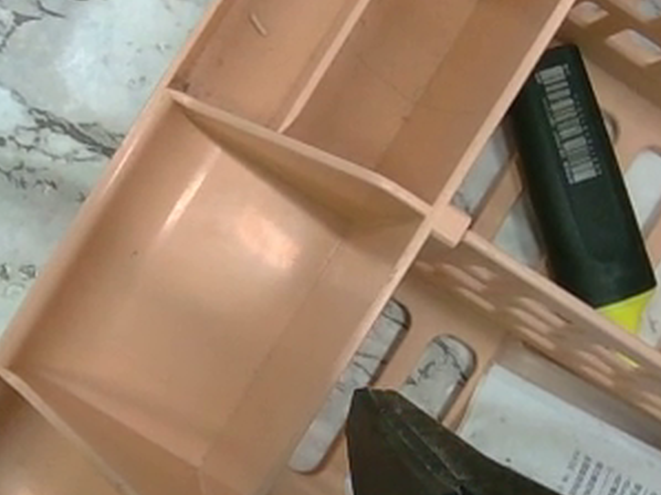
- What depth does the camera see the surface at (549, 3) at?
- About 0.187 m.
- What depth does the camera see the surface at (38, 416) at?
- About 0.240 m.
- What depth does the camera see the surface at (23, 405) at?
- About 0.238 m.
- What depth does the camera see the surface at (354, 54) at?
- About 0.250 m.
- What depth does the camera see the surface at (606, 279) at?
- About 0.255 m.
